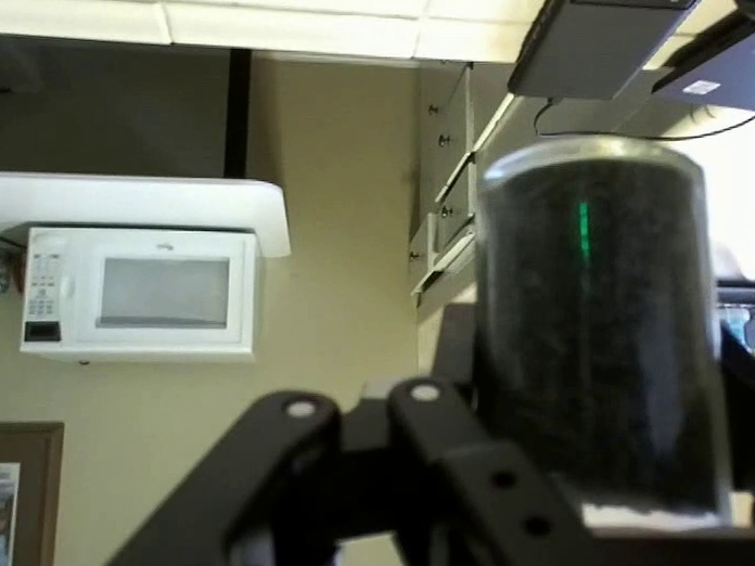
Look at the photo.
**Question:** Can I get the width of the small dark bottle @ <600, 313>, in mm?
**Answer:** It's about 42 millimetres across.

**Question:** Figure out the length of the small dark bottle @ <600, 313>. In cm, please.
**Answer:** I'd say 6.1 centimetres.

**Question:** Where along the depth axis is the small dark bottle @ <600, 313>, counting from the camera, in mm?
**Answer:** I'd say 131 millimetres.

